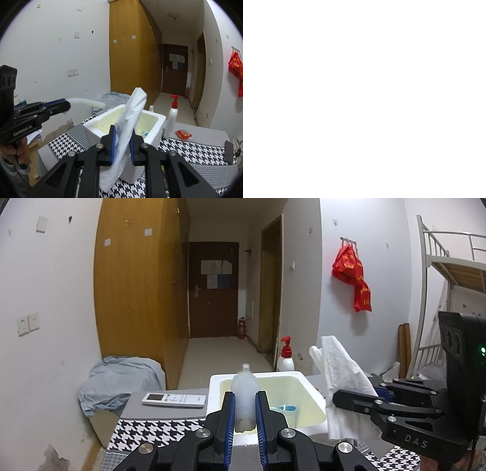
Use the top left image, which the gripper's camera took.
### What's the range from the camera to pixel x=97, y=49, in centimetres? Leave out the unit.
126

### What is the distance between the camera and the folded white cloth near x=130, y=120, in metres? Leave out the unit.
0.10

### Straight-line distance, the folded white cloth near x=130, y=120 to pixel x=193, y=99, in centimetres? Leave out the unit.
293

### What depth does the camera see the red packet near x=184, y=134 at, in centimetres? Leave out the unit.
35

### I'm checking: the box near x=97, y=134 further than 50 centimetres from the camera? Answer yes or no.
no

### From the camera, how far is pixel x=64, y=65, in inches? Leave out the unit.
36

